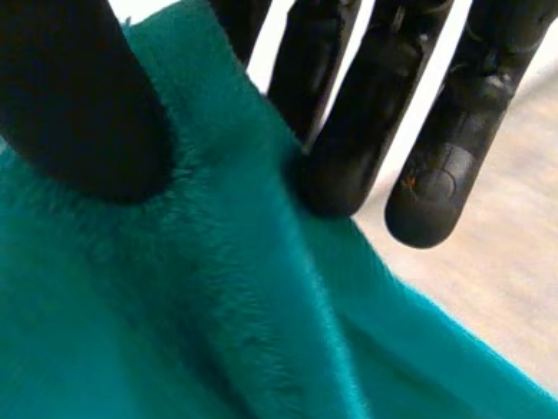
The distance from the camera to the spot at pixel [502, 181] is 78 centimeters.
The 3D distance between the spot at pixel [545, 310] and the spot at pixel [519, 335] comes to 4 centimeters.
Between the spot at pixel [544, 346] and the spot at pixel [494, 177], the one closer to the camera is the spot at pixel [544, 346].
The estimated depth of the spot at pixel [519, 335] from the camera is 65 centimeters.
The picture puts the spot at pixel [541, 233] at a depth of 71 centimeters.
